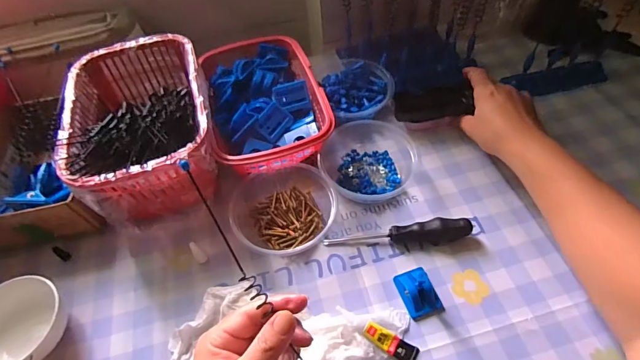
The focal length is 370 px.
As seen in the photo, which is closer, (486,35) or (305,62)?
(305,62)

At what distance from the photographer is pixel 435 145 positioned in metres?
0.484

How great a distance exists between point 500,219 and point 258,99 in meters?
0.338

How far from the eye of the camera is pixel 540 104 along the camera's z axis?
1.673ft

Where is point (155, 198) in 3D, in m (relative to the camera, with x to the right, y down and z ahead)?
(-0.184, 0.021, 0.414)

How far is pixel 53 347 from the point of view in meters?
0.358

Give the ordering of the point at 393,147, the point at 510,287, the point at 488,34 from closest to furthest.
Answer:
the point at 510,287, the point at 393,147, the point at 488,34

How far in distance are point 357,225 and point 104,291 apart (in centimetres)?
29.0

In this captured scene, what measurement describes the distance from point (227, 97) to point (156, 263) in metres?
0.224

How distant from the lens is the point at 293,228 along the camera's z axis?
0.420 m

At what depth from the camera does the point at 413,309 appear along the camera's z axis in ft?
1.204

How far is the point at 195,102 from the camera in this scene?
0.414m

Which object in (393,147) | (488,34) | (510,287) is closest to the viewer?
(510,287)

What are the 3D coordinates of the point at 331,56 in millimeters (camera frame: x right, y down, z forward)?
(19, -208, 625)

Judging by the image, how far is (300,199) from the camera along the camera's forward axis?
17.39 inches

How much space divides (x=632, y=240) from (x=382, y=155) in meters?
0.259

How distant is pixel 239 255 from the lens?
1.383ft

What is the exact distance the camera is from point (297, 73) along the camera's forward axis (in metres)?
0.516

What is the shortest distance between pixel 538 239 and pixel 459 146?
145 millimetres

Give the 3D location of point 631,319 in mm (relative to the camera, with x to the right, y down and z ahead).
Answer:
(241, 108, 287)

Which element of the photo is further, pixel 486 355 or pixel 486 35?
pixel 486 35

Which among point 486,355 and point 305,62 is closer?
point 486,355

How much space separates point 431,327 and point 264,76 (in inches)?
14.66
